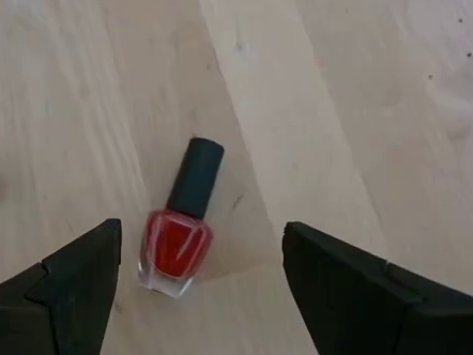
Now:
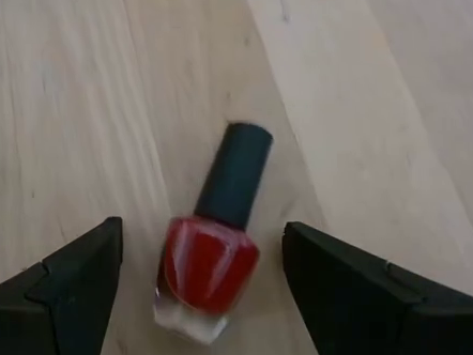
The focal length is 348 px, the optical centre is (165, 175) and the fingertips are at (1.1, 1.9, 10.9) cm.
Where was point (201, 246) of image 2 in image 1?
[172, 232]
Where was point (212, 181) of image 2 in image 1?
[179, 184]
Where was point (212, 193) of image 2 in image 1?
[179, 193]
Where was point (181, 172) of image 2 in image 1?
[157, 175]
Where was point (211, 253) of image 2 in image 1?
[179, 237]
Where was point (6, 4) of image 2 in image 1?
[12, 39]
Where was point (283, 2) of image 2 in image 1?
[238, 34]
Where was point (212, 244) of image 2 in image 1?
[180, 230]
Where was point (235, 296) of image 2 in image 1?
[196, 266]
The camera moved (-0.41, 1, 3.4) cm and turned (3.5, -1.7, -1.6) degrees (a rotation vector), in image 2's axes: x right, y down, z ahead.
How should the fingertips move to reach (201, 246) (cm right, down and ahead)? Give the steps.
Same point in image 1: (172, 232)
Lens distortion: small
With the camera's turn undone = (172, 232) rotated by (-3.5, 1.7, 1.6) degrees = (181, 254)
Shift in x = 181 - 201 = -20 px
Pixels from centre = 181 - 165 = 16 px
Depth = (focal length * move right - pixels from centre * move ahead) / shift = (348 * (-0.41) - 16 * 3.4) / (-20) = (-142.68 - 54.4) / (-20) = -197.08 / (-20) = 9.9 cm
Right of the camera = (x - centre x) * depth / focal length = (201 - 165) * 9.9 / 348 = 1.0 cm
Down from the camera = (y - centre y) * depth / focal length = (246 - 175) * 9.9 / 348 = 2.0 cm
From the fingertips = (right, down, depth) - fingertips = (1.0, 2.0, 9.9) - (1.1, 1.9, 10.9) = (-0.1, 0.1, -1.0) cm
Between the fingers? yes
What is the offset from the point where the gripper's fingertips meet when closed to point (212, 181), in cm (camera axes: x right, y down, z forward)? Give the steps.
Same point in image 1: (179, 184)
Lens distortion: small
With the camera's turn undone = (179, 184) rotated by (-3.5, 1.7, 1.6) degrees = (189, 206)
Shift in y = 206 - 181 = 25 px
Pixels from centre = 206 - 175 = 31 px
Depth = (focal length * move down - pixels from centre * move ahead) / shift = (348 * 1 - 31 * 3.4) / 25 = (348 - 105.4) / 25 = 242.6 / 25 = 9.7 cm
Right of the camera = (x - centre x) * depth / focal length = (212 - 165) * 9.7 / 348 = 1.3 cm
Down from the camera = (y - centre y) * depth / focal length = (181 - 175) * 9.7 / 348 = 0.2 cm
From the fingertips = (right, down, depth) - fingertips = (1.3, 0.2, 9.7) - (1.1, 1.9, 10.9) = (0.2, -1.7, -1.2) cm
Between the fingers? no
